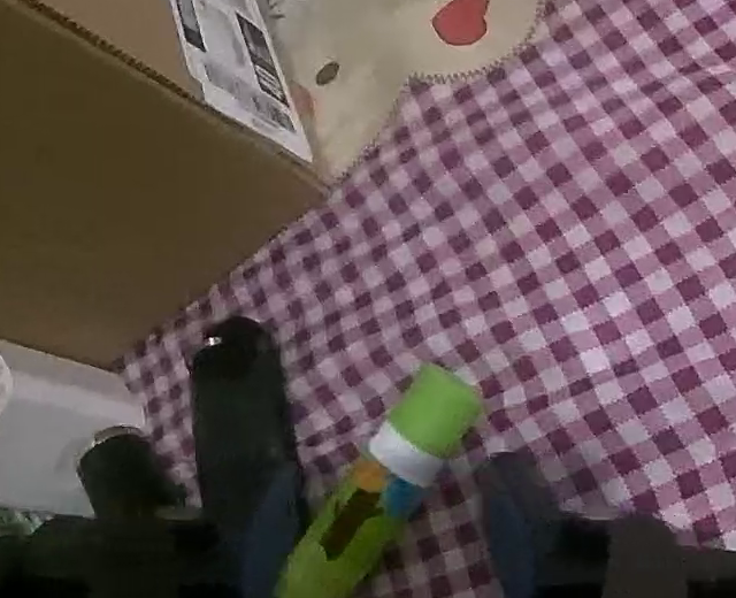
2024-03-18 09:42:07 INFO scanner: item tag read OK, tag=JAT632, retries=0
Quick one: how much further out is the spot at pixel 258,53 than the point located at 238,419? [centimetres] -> 3.7cm
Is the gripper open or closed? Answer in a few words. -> It is open.
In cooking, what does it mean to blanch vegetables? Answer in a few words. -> Boil briefly, then cool in ice water.
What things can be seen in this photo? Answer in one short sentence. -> There is a cardboard box with a label, a green tube with a white band, dark cylindrical objects, a white object at the left edge, and a checked cloth with a cartoon face on it.
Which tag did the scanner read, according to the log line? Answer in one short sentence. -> The scanner read the tag JAT632.
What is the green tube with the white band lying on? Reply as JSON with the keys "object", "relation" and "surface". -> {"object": "green tube", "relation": "on", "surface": "checked cloth"}
